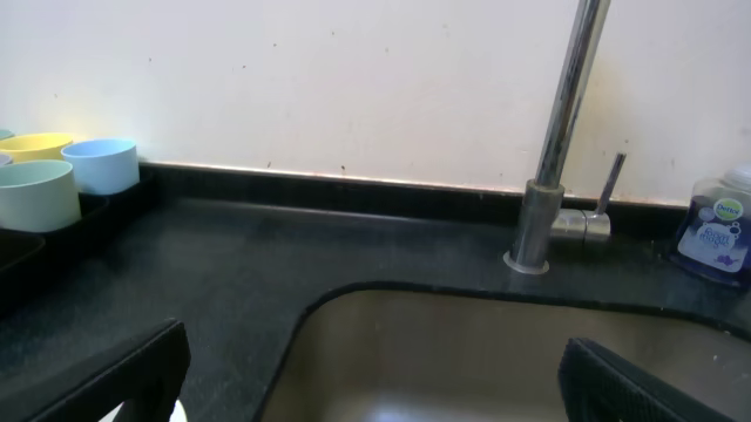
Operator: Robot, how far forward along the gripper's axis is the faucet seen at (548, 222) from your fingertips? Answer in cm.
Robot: 26.8
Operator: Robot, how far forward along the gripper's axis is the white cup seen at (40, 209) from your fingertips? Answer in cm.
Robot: 25.4
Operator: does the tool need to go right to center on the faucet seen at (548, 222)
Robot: yes
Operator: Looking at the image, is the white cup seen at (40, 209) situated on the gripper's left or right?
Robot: left
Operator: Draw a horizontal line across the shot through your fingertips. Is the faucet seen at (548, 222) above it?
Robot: yes
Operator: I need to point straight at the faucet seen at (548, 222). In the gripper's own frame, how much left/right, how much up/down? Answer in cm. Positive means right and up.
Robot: 17.0, -11.2
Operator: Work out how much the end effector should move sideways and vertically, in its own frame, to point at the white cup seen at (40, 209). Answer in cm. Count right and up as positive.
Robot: -33.0, -9.5
